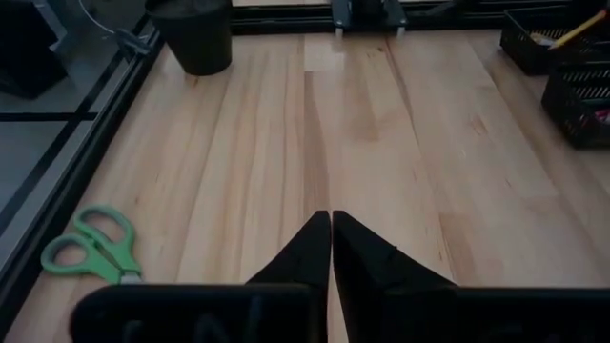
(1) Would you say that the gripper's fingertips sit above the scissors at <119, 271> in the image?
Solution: Yes.
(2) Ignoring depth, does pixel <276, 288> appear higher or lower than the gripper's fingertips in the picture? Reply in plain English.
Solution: In the picture, pixel <276, 288> appears lower than the gripper's fingertips.
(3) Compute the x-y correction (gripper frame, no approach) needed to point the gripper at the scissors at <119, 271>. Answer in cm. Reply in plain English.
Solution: To center the scissors at <119, 271> on the tool axis, the gripper moves 18.2 centimeters to the left and 12.3 centimeters down.
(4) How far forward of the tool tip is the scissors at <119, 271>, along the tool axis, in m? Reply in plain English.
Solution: Only counting the approach direction, the scissors at <119, 271> is forward of the fingertip plane by 0.135 meters.
